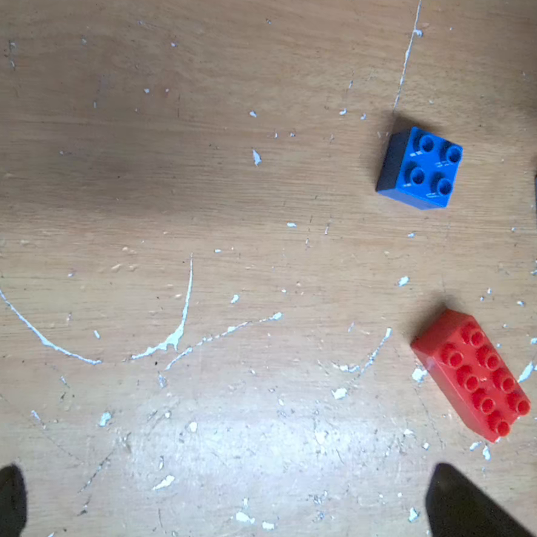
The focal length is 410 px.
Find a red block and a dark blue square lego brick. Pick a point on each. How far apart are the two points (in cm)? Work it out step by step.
Red block: at (456, 353), depth: about 22.3 cm
Dark blue square lego brick: at (419, 171), depth: about 21.3 cm
Difference across the image: about 9.4 cm
Depth difference = 22.3 - 21.3 = 1.0 cm
Distance = sqrt(difference across the image^2 + depth difference^2) = sqrt(9.4^2 + 1.0^2) = 9.5 cm
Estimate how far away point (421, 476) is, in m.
0.249
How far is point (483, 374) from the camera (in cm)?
22.8
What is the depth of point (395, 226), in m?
0.235
